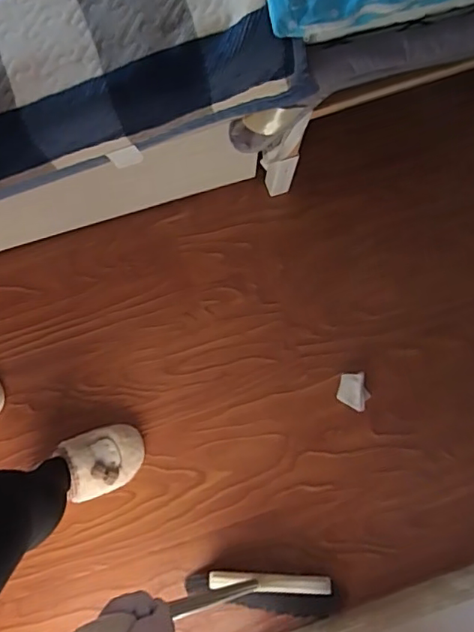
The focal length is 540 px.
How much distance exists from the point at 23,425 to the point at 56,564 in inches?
11.79

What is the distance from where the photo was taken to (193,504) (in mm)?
1234

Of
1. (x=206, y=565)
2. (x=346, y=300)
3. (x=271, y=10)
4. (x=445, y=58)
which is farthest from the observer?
(x=346, y=300)

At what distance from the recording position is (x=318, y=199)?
1.380 metres

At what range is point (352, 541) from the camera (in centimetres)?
122.5

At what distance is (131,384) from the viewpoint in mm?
1283

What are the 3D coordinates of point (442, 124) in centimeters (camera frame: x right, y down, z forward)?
(54.4, -51.6, 141.2)

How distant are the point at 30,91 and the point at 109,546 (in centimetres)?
94.3

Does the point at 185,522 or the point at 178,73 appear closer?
the point at 178,73

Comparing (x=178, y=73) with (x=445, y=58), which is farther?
(x=445, y=58)

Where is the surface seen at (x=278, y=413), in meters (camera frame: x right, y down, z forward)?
(0.090, 0.211, 1.267)

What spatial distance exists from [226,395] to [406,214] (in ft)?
2.120

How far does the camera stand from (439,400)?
1277 millimetres

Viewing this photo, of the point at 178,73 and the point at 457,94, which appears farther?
the point at 457,94

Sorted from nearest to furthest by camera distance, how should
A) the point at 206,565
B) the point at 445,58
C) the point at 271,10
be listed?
1. the point at 271,10
2. the point at 445,58
3. the point at 206,565

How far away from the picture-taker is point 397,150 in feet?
4.589

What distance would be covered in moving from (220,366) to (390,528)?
0.495m

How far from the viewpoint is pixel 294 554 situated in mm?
1220

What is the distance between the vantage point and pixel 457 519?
1.236 metres

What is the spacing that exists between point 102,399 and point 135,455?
0.520 feet

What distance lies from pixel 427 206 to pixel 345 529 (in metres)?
0.791

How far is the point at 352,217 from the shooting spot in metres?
1.373

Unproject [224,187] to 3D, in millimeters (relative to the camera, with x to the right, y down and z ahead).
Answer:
(-35, -339, 1366)
